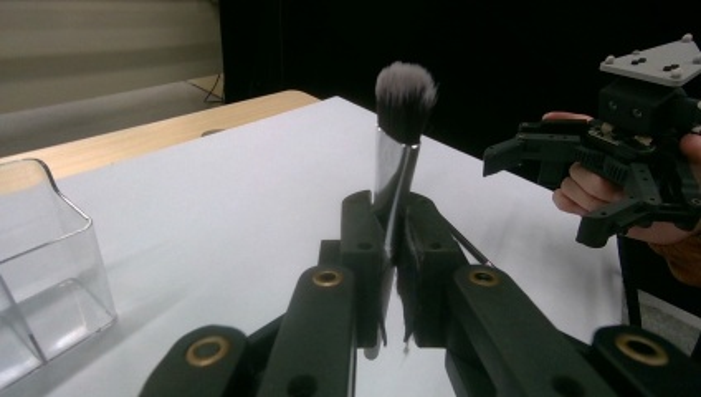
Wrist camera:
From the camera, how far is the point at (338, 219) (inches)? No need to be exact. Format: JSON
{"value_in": 15}
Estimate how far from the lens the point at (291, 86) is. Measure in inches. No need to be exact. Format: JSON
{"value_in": 60}
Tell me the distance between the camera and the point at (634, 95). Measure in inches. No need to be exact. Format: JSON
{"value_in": 10}
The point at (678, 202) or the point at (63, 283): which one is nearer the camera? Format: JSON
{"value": "point at (63, 283)"}
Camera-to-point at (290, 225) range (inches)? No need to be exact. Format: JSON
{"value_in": 14}
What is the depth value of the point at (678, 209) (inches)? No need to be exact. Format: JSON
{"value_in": 9}
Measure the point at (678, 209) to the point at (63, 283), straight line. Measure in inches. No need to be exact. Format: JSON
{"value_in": 14}
